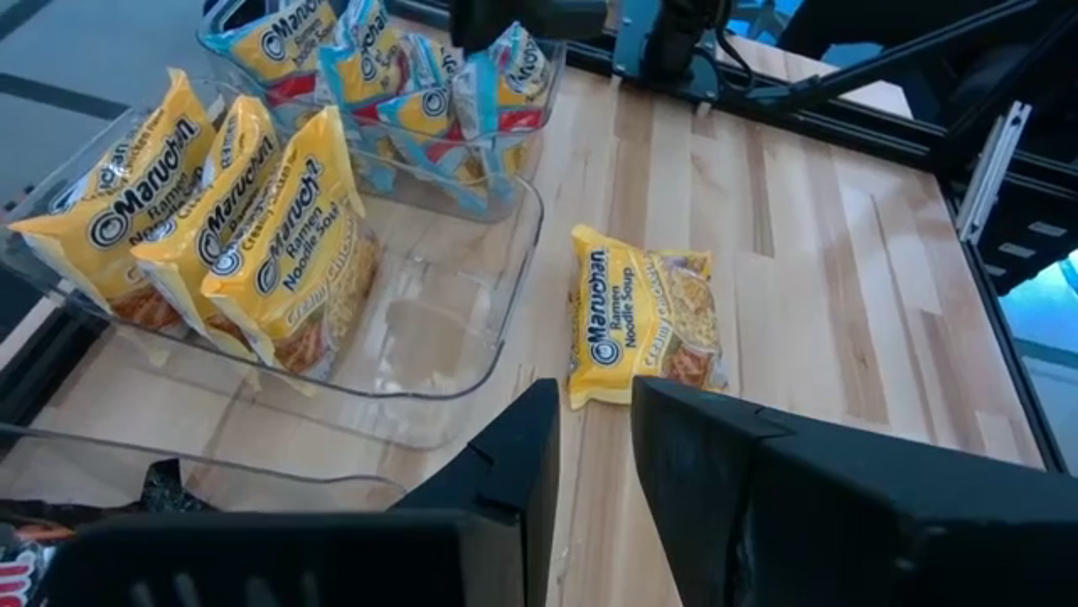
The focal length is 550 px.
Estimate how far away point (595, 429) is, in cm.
39.0
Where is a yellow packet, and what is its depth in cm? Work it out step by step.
Location: (645, 329)
Endpoints: (575, 316), (715, 316)
Apparent size = 715 - 575 = 140 px
True size ≈ 10.7 cm
Distance from the camera = focal length × true size / apparent size = 550 × 10.7 / 140 = 42.0 cm
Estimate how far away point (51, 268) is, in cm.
30.3
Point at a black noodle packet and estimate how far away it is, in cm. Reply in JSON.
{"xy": [39, 523], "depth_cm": 22.4}
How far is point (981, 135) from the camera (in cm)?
62.9
